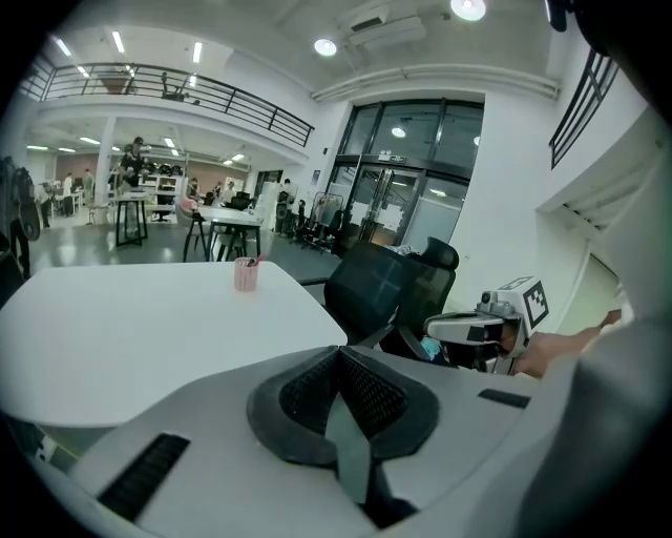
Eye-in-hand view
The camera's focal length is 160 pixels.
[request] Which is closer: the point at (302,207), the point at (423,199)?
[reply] The point at (423,199)
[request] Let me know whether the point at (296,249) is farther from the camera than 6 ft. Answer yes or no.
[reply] Yes
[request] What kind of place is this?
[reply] A large indoor workspace
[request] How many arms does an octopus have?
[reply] Eight
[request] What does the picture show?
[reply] A wide-angle view from a gripper over a white table with a pink pen cup, in a large open workspace with black office chairs and people in the background.
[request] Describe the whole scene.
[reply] A gripper with dark, textured fingers is in the foreground, facing a white table that has a pink cup on it. Black mesh chairs stand beside the table, and another handheld device with a black-and-white square tag is on the right. Behind them is a bright, high-ceilinged room with tall glass doors, an upper level with railings, and people among other tables.
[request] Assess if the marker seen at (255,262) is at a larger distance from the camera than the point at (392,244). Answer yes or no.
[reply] No
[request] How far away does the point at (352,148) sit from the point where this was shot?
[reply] Around 12.7 ft
